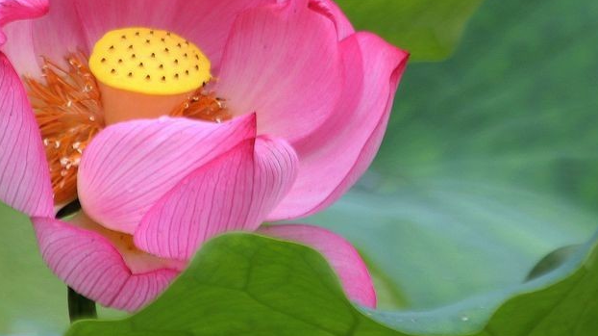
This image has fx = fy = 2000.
Q: Tell me the distance between the yellow seed pod at pixel column 148, row 62 and the pink lotus flower at pixel column 163, row 98. Answer in m.
A: 0.013 meters
Q: How far back from the lens is the yellow seed pod (m)?
A: 0.636 meters
Q: What's the biggest dimension of the yellow seed pod (m)?
A: 0.038 meters
